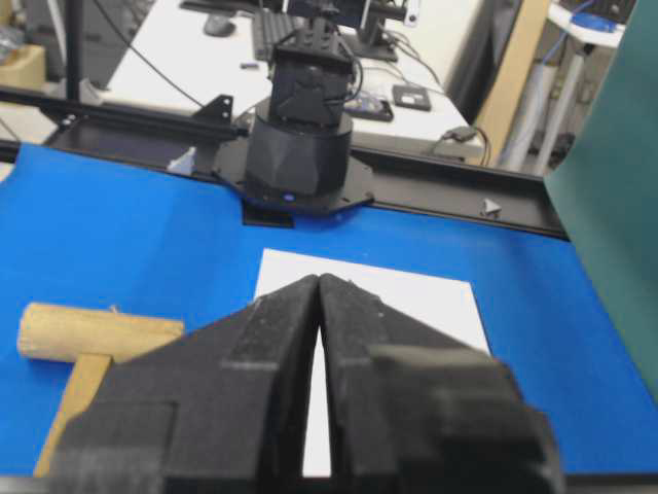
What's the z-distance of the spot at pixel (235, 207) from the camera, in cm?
68 cm
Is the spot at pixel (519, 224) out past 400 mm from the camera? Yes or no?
yes
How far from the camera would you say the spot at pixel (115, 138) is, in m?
0.79 m
